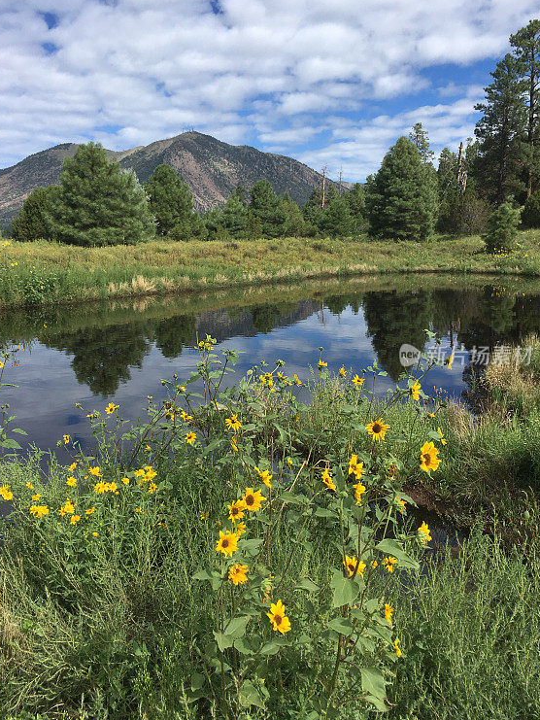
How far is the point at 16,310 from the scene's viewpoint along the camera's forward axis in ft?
52.5

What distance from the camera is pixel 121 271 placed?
20505 mm

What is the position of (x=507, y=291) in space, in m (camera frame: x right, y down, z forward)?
(12.58, -3.67, 21.68)

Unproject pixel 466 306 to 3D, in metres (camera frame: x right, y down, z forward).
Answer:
(8.72, -2.38, 18.18)

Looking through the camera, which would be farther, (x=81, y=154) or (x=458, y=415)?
(x=81, y=154)

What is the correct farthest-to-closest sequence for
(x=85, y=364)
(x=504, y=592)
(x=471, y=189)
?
(x=471, y=189) → (x=85, y=364) → (x=504, y=592)

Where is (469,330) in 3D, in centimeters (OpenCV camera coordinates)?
(677, -100, 1391)

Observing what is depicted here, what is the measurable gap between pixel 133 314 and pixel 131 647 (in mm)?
14893

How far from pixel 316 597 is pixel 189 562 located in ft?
3.05

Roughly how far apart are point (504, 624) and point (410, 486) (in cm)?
253

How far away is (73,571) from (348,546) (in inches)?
77.5

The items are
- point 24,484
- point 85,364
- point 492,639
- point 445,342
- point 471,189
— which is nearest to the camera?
point 492,639

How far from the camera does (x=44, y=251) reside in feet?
73.3

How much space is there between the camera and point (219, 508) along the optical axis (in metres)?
3.33

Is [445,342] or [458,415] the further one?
[445,342]

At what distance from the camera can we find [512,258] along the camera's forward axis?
29.9 m

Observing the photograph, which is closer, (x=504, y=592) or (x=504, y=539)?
(x=504, y=592)

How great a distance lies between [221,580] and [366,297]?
2102 cm

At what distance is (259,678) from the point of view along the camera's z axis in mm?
1638

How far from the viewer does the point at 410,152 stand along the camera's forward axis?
143 ft

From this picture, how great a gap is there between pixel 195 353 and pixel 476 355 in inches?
295

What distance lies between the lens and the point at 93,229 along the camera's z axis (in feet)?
97.2

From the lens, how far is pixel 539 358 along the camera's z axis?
866cm
